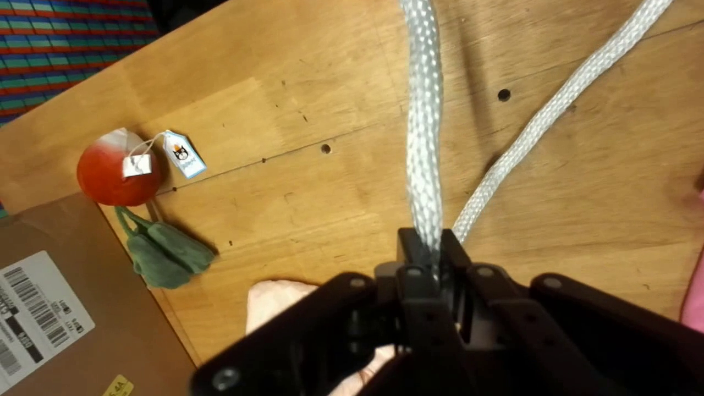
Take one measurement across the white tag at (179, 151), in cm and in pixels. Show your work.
True span ~ 5.6 cm
Opposite edges: (165, 131), (196, 175)
Apparent span = sqrt((196 - 165)**2 + (175 - 131)**2) = 54 px
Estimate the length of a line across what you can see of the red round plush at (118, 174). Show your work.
True span ~ 5.9 cm
Opposite edges: (110, 205), (125, 152)
Apparent span = sqrt((125 - 110)**2 + (205 - 152)**2) = 55 px
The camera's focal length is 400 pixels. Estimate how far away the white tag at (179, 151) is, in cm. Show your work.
Depth = focal length * true span / apparent span = 400 * 5.6 / 54 = 41.5 cm
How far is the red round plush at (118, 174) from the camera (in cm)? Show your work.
Depth = focal length * true span / apparent span = 400 * 5.9 / 55 = 42.9 cm
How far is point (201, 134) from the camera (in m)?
0.43
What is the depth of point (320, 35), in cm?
34.7
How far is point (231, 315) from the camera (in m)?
0.51
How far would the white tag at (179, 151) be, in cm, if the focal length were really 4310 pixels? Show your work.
Depth = focal length * true span / apparent span = 4310 * 5.6 / 54 = 447.0 cm
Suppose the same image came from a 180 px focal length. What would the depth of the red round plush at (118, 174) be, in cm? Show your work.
Depth = focal length * true span / apparent span = 180 * 5.9 / 55 = 19.3 cm
